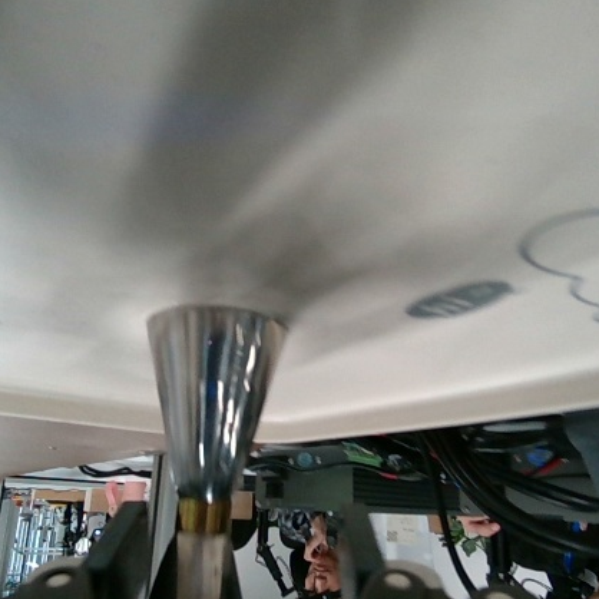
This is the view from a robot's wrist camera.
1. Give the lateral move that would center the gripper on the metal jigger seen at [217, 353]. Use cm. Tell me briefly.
About 0.6 cm left.
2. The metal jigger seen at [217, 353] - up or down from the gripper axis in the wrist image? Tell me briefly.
Up from the camera's view.
